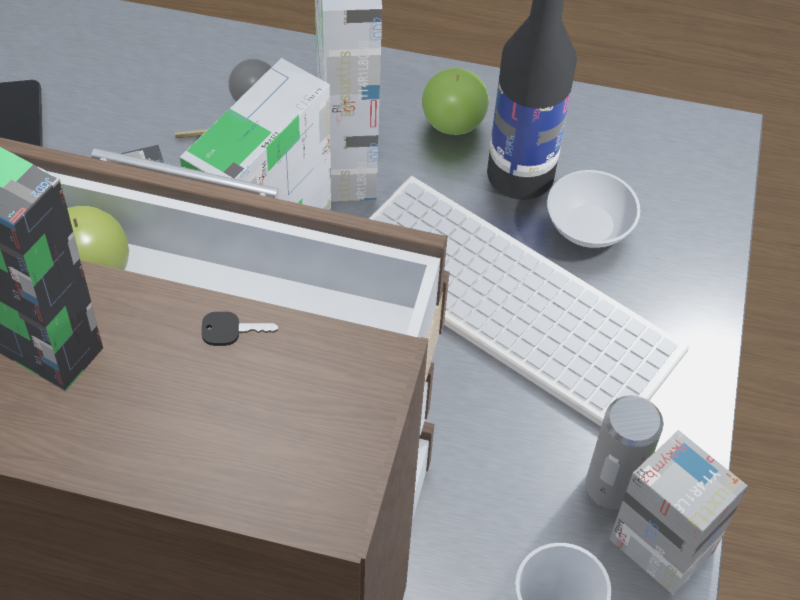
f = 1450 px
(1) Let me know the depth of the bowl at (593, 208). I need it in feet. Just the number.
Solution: 5.2
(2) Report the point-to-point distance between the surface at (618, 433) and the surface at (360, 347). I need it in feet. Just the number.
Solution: 1.3
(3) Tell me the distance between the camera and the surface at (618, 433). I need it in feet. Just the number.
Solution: 4.2
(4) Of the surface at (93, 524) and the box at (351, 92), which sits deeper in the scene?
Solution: box at (351, 92)
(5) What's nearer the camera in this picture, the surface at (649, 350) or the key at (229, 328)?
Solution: key at (229, 328)
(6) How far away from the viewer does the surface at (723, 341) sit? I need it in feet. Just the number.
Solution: 4.9
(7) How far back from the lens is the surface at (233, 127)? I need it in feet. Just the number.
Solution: 4.5
